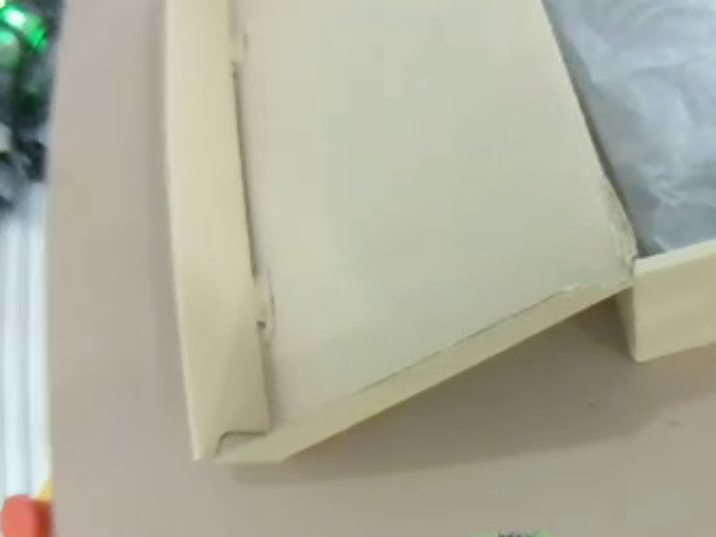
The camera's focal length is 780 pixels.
Prompt: Who is nearer to the camera, the spot at pixel (95, 255) or the spot at pixel (466, 231)?
Response: The spot at pixel (466, 231).

Prompt: Who is nearer to the camera, the spot at pixel (177, 184) or the spot at pixel (63, 231)?
Response: The spot at pixel (177, 184).

Prompt: Who is nearer to the camera, the spot at pixel (158, 315) or the spot at pixel (91, 100)?
Response: The spot at pixel (158, 315).

Prompt: Estimate how far from the lens the spot at pixel (177, 149) is.
Response: About 41.8 centimeters.

Prompt: dist the spot at pixel (91, 100) to the spot at pixel (95, 255)?
Response: About 12.3 centimeters.

